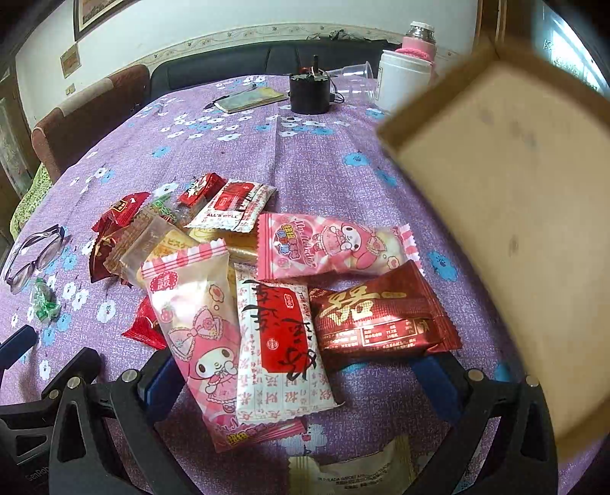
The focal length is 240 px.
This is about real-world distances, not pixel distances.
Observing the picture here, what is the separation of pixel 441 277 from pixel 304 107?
28.0 cm

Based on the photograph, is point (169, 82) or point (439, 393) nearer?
point (439, 393)

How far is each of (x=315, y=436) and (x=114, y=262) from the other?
0.136 meters

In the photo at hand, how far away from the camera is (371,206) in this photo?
0.164 metres

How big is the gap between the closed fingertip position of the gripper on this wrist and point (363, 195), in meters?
0.103

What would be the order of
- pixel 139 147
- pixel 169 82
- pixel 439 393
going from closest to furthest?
pixel 439 393
pixel 139 147
pixel 169 82

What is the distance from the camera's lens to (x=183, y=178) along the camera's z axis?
0.193 m

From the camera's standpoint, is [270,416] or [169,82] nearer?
[270,416]

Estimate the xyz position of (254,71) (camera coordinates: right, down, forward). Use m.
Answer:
(-0.273, -1.045, 0.998)

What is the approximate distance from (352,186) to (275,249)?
95mm

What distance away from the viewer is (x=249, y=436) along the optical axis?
0.242 ft

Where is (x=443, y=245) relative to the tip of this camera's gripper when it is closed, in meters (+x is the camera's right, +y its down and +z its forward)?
(0.098, -0.044, 0.015)

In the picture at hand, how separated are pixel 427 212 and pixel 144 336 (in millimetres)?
206

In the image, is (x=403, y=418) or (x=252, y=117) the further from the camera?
(x=252, y=117)

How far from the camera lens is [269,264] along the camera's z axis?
0.115m

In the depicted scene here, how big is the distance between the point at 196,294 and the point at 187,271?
0.036 feet

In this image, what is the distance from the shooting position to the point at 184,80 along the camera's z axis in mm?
994

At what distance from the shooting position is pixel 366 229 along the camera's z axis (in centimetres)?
13.0

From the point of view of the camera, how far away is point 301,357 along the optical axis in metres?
0.085

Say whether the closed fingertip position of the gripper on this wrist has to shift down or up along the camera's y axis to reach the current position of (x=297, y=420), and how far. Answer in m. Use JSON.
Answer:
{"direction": "down", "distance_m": 0.033}

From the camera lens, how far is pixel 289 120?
26.6 cm

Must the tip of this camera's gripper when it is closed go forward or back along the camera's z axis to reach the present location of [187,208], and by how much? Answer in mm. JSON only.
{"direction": "forward", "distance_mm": 29}

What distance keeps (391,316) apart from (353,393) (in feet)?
0.135

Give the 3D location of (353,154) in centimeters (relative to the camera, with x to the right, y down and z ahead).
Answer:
(4.8, -9.6, 20.3)

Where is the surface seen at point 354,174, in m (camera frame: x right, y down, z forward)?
(0.044, -0.069, 0.187)

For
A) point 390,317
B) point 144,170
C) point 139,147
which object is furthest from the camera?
point 139,147

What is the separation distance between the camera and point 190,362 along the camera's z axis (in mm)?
76
